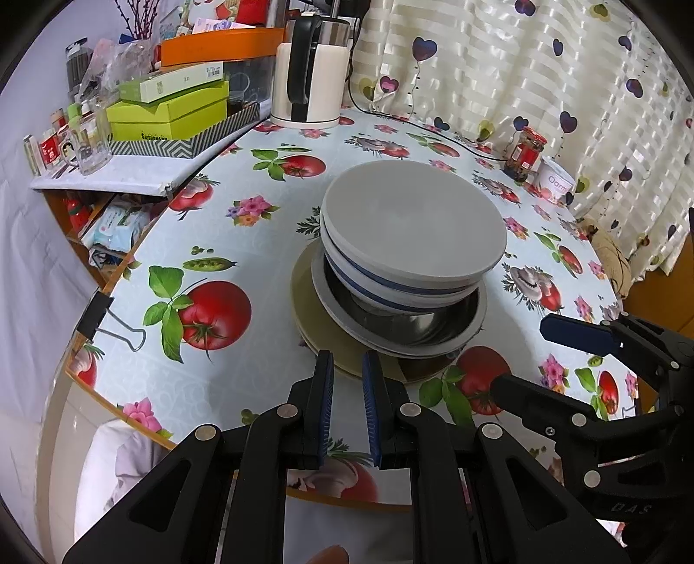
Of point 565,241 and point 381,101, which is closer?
point 565,241

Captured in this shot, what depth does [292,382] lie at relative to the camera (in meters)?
0.184

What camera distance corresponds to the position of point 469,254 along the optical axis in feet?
0.410

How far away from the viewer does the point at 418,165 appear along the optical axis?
0.174 m

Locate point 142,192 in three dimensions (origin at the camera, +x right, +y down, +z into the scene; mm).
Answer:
(-311, -152, 301)

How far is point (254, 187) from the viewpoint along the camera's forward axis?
0.308 meters

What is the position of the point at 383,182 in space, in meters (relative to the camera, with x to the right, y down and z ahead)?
(0.024, -0.069, 0.159)

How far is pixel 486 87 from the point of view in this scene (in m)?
0.449

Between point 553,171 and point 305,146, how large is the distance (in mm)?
560

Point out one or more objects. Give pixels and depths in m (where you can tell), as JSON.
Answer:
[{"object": "heart-print curtain", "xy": [542, 78]}, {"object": "white tub", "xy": [558, 185], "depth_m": 0.448}, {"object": "round table", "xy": [243, 243], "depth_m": 0.252}, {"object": "binder clip", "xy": [98, 313]}, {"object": "orange tray", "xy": [217, 44]}]

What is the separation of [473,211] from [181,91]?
464 millimetres

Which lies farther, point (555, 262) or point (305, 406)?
point (555, 262)

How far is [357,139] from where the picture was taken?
17.43 inches

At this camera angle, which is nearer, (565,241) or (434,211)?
(434,211)

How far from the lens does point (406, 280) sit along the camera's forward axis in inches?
4.71

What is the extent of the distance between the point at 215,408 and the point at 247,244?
6.28 inches

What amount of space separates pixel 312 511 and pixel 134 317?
0.217 metres

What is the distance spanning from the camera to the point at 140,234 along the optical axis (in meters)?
0.532
